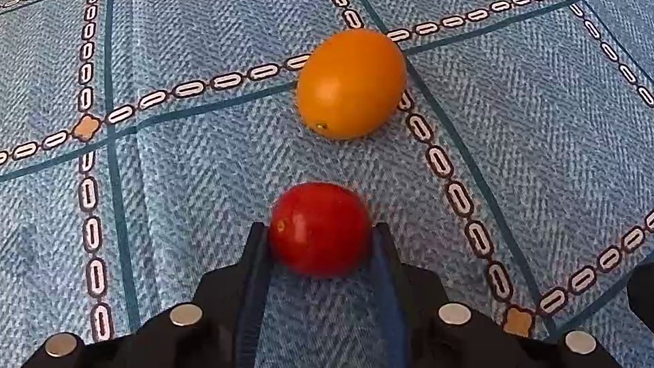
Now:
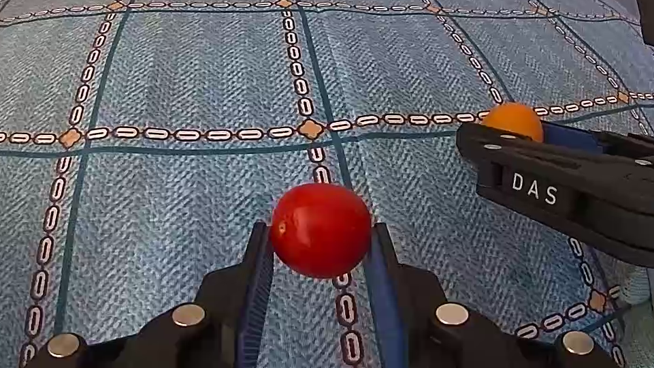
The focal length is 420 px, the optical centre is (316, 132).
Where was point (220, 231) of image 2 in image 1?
out of view
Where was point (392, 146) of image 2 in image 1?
[181, 129]
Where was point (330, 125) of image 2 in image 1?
[108, 117]
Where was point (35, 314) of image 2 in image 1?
out of view
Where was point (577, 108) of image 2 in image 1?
[485, 14]
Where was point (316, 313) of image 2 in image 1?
out of view
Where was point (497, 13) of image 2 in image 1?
out of view
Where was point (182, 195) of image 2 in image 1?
out of view
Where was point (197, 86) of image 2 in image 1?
out of view
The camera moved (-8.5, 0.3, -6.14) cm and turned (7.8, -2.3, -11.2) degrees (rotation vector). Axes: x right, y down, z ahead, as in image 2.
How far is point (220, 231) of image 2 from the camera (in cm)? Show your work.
Match in image 1: out of view, so can't triangulate
Depth: about 17.0 cm
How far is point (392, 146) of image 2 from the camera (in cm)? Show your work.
Match in image 1: (181, 129)
Lens distortion: small
With the camera's turn undone = (181, 129) rotated by (-7.8, 2.3, 11.2) degrees = (196, 161)
Parallax in x = 196 - 392 = -196 px
Pixels from centre = 196 - 316 = -120 px
Depth = (focal length * move right - pixels from centre * move ahead) / parallax = (420 * (-8.5) - (-120) * (-6.14)) / (-196) = (-3570 - 736.8) / (-196) = -4306.8 / (-196) = 22.0 cm
